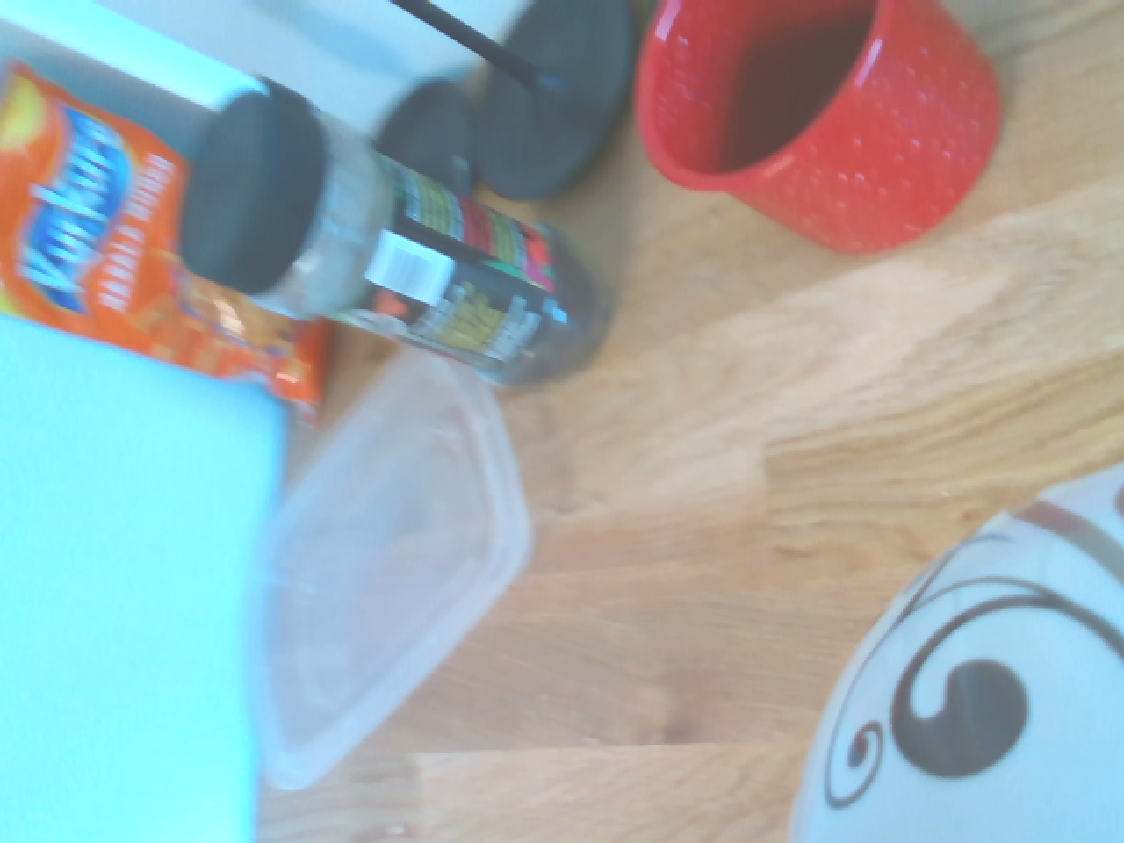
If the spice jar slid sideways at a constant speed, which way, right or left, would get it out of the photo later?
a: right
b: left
a
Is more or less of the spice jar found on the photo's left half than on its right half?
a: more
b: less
a
